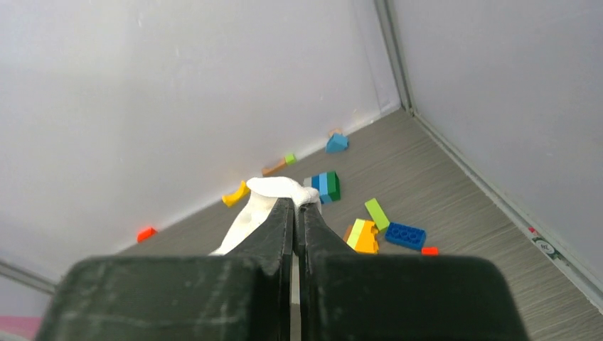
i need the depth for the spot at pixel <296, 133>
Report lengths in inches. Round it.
32 in
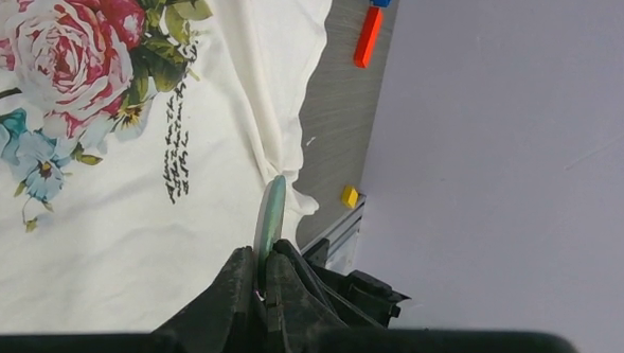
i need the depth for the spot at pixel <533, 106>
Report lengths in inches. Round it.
29 in
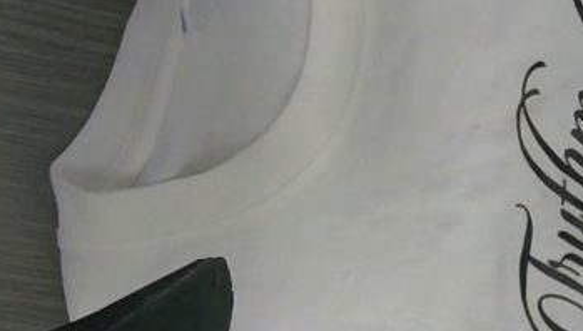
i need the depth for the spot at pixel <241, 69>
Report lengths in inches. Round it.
12 in
